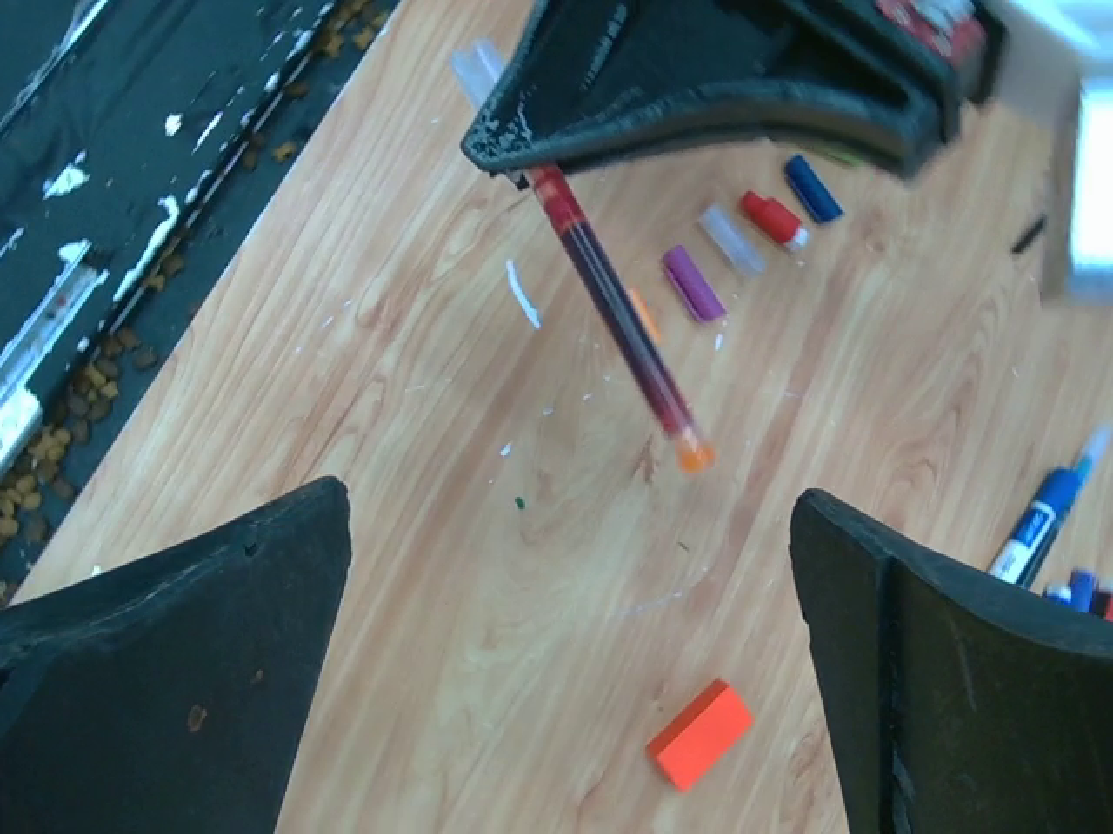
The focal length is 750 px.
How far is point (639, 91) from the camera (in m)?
0.189
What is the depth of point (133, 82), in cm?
28.7
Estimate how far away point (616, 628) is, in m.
0.356
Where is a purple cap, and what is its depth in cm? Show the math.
Location: (705, 308)
Endpoints: (669, 253), (712, 318)
Size in pixels = √((712 - 669)² + (318 - 253)²) = 78 px
Actual size ≈ 3.9 cm
Depth = focal length · actual size / size in pixels = 750 · 3.9 / 78 = 37.5 cm
